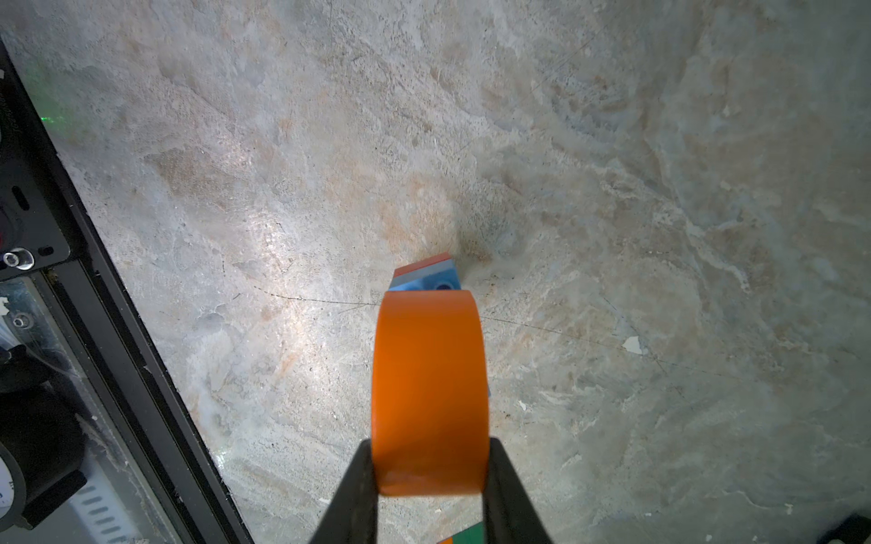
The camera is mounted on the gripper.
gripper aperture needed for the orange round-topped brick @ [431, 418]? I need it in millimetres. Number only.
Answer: 30
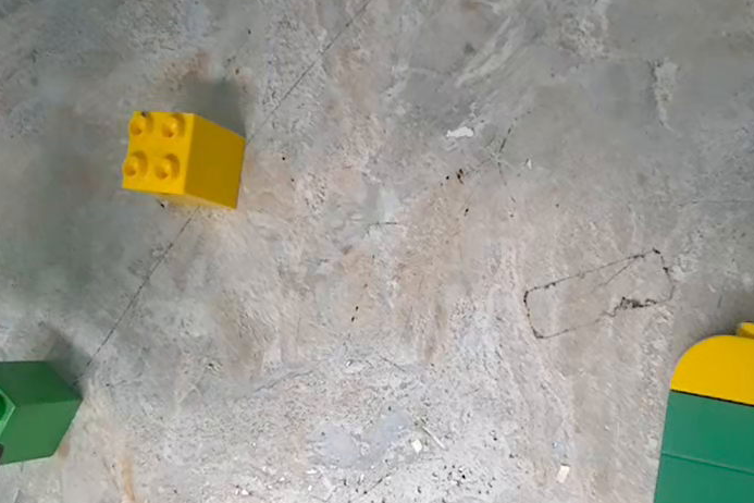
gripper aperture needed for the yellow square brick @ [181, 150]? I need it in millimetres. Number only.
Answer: 34
